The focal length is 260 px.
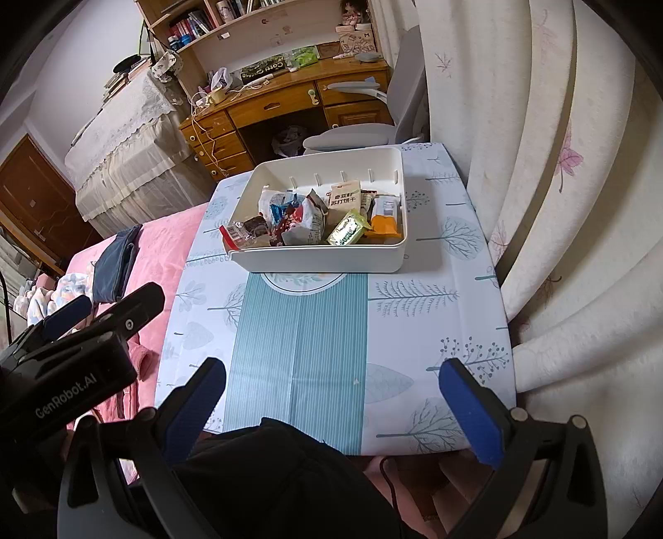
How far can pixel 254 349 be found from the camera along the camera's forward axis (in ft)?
1.338

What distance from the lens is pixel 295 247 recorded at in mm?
371

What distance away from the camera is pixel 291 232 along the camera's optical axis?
1.167 feet

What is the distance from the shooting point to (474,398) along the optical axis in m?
0.081

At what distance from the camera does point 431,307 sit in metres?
0.374

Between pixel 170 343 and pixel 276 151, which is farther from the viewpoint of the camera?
pixel 276 151

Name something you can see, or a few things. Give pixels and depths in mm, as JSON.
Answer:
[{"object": "desk", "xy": [290, 95], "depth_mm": 973}]

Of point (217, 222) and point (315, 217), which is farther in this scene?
point (217, 222)

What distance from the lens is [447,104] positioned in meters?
0.421

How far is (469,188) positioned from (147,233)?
1222 millimetres

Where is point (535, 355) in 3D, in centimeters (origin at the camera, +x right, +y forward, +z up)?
(25.6, 23.7, -8.8)

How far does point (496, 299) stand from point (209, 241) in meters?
0.619

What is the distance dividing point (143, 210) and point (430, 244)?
1995mm

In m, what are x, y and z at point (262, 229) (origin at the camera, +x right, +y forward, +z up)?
(-0.119, 0.416, 0.097)

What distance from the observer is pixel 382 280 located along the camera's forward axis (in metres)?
0.414

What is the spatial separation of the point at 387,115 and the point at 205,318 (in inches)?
47.87

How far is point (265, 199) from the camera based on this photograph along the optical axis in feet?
1.541

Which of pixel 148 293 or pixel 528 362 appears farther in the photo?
pixel 528 362
